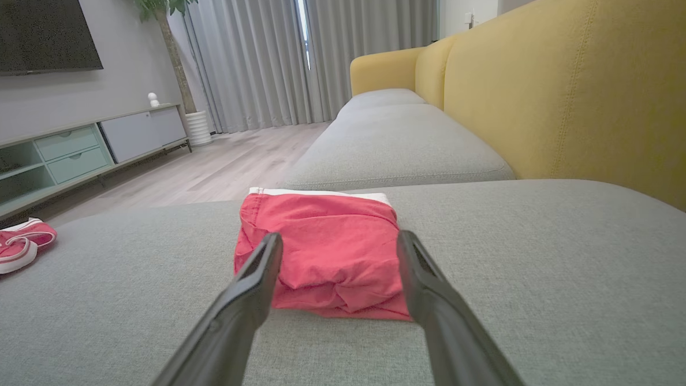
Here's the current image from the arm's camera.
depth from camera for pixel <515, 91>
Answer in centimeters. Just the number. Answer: 69
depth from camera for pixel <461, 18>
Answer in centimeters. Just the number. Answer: 231
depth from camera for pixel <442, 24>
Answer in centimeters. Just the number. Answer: 305
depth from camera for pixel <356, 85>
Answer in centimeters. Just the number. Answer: 282
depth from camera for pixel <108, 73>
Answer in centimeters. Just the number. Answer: 249
